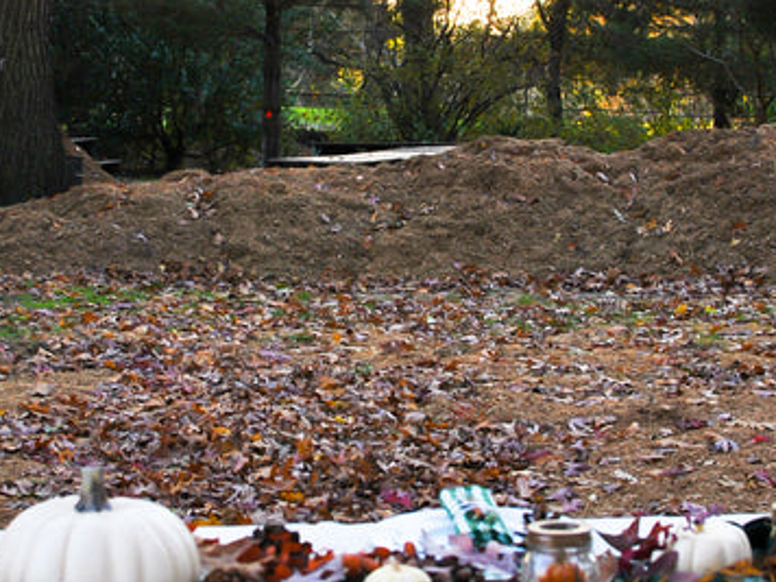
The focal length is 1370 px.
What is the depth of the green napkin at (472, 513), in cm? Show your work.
Opposite edges: (441, 491), (512, 544)
Physical size ≈ 14.5 cm
Size in pixels = √((512 - 441)² + (544 - 491)²) = 89 px
Distance from the camera = focal length · physical size / size in pixels = 1370 · 14.5 / 89 = 223.2 cm
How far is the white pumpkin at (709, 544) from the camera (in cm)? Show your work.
Opposite edges: (674, 548), (752, 548)
Physical size ≈ 10.7 cm
Size in pixels = 752 - 674 = 78 px
Distance from the camera = focal length · physical size / size in pixels = 1370 · 10.7 / 78 = 187.9 cm
